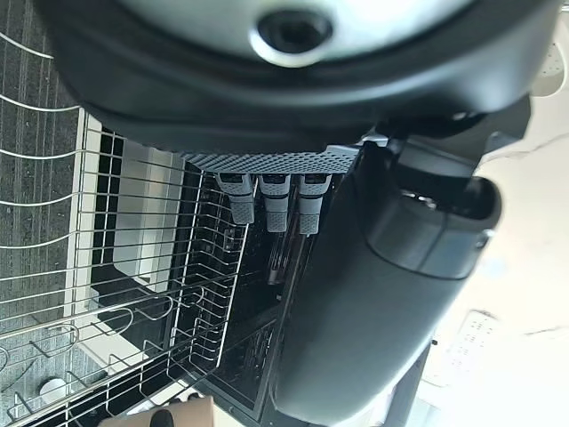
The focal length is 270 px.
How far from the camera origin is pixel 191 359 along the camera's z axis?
48.4 centimetres

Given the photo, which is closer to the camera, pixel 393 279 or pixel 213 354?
pixel 393 279

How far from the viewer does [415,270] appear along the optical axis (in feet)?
0.204

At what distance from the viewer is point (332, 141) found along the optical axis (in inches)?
2.51

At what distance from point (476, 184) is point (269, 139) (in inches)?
1.90

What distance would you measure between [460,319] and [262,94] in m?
0.723

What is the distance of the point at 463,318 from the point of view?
614mm

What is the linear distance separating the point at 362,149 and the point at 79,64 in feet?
0.195

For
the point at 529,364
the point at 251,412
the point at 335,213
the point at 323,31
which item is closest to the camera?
the point at 323,31

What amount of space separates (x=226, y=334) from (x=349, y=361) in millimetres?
432

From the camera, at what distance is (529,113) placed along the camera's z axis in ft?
0.189

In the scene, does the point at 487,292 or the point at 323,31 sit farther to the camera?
the point at 487,292

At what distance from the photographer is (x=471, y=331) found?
612 millimetres

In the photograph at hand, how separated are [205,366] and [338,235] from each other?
1.662 ft

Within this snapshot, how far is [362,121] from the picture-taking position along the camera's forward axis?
2.23 inches

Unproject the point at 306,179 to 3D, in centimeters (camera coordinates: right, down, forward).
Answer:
(0.5, -2.6, 15.1)

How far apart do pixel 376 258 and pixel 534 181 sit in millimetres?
665

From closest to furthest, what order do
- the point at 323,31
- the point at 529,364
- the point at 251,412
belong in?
1. the point at 323,31
2. the point at 251,412
3. the point at 529,364

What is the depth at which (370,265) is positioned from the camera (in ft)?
0.212

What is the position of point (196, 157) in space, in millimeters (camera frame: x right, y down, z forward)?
(-35, -24, 93)

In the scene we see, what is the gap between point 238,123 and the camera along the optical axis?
0.058 metres

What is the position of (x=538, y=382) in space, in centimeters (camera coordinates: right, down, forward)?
(52.6, 34.3, 57.8)

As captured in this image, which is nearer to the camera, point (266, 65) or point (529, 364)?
point (266, 65)
